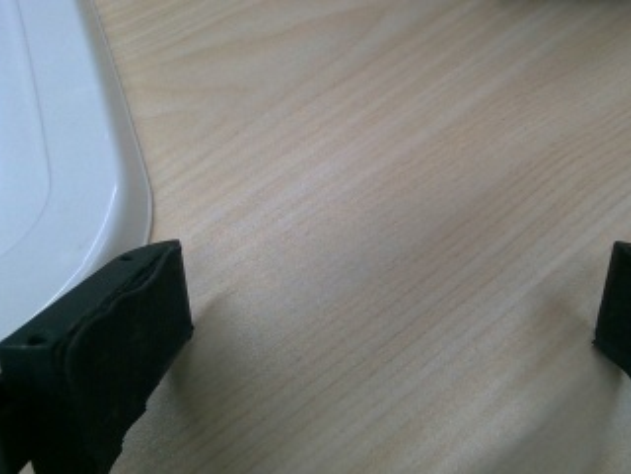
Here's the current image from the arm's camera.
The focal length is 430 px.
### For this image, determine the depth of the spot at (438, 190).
Close to 115 mm.

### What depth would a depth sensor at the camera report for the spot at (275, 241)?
113 mm.

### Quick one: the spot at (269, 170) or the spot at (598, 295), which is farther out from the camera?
My answer is the spot at (269, 170).

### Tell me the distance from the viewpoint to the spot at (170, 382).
It's about 100 mm away.

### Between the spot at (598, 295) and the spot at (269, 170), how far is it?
Roughly 92 mm in a straight line.

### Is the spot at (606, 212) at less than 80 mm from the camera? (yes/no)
No

